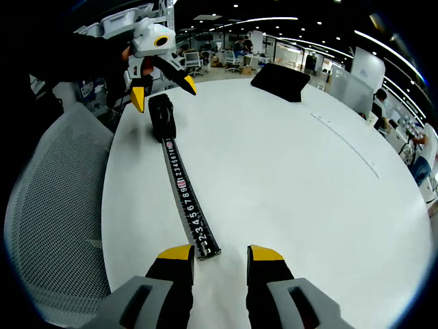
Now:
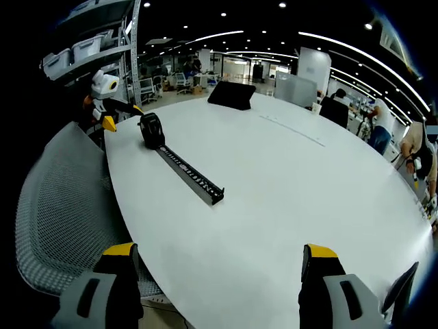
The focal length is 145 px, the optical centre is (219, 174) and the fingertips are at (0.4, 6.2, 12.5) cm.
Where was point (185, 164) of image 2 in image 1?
[185, 179]
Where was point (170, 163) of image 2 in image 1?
[169, 171]
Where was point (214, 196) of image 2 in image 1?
[206, 252]
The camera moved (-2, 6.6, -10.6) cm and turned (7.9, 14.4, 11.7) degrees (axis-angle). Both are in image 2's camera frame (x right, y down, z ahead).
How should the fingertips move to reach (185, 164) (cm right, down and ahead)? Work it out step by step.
Same point in image 1: (185, 179)
Lens distortion: small
Corrected for the turn = (185, 179) rotated by (-7.9, -14.4, -11.7) degrees = (147, 212)
Disparity in y = 212 - 164 = 48 px
Pixels from centre = 212 - 174 = 38 px
Depth = (focal length * move down - pixels from centre * move ahead) / disparity = (145 * 6.6 - 38 * (-10.6)) / 48 = (957 - (-402.8)) / 48 = 1359.8 / 48 = 28.3 cm
Right of the camera ~ -6.9 cm
Down from the camera ~ -2.1 cm
From the fingertips = (right, down, depth) - fingertips = (-6.9, -2.1, 28.3) - (0.4, 6.2, 12.5) = (-7.3, -8.3, 15.8) cm
Between the fingers? no
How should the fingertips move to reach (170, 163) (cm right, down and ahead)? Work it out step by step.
Same point in image 1: (169, 171)
Lens distortion: small
Corrected for the turn = (169, 171) rotated by (-7.9, -14.4, -11.7) degrees = (125, 208)
Disparity in x = 125 - 170 = -45 px
Pixels from centre = 125 - 219 = -94 px
Depth = (focal length * move right - pixels from centre * move ahead) / disparity = (145 * (-2) - (-94) * (-10.6)) / (-45) = (-290 - 996.4) / (-45) = -1286.4 / (-45) = 28.6 cm
Right of the camera ~ -10.2 cm
Down from the camera ~ -2.3 cm
From the fingertips = (right, down, depth) - fingertips = (-10.2, -2.3, 28.6) - (0.4, 6.2, 12.5) = (-10.6, -8.5, 16.1) cm
Between the fingers? no
